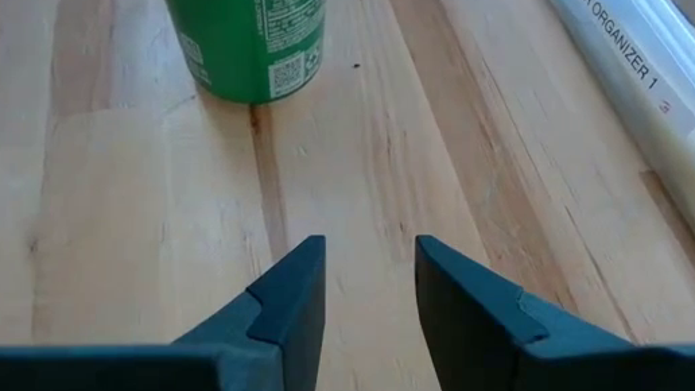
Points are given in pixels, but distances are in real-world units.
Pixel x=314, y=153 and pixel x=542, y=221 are 10 cm apart.
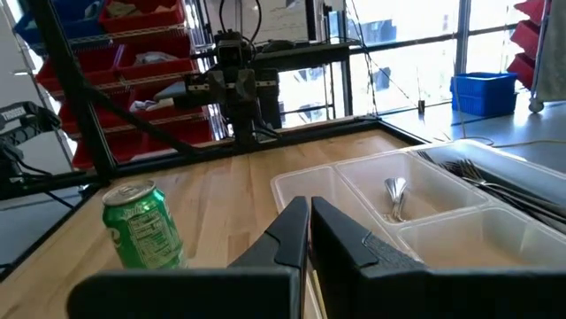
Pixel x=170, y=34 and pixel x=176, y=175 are 172 cm apart.
